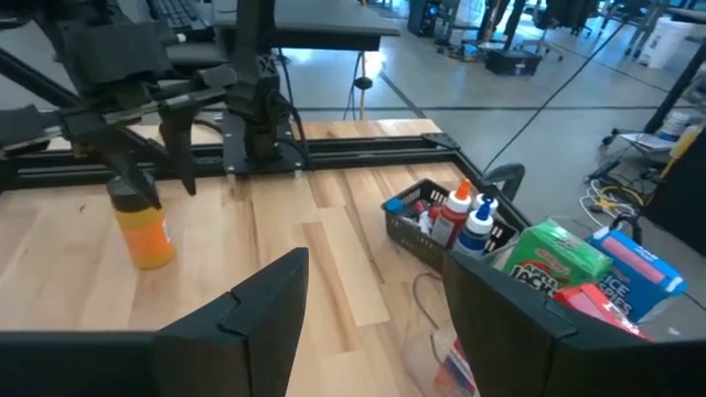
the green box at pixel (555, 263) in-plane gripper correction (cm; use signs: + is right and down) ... (19.3, 12.7)
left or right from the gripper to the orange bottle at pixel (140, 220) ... left
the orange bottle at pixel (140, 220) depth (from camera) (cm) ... 37.7
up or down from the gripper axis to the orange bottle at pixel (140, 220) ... down
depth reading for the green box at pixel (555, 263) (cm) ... 35.4
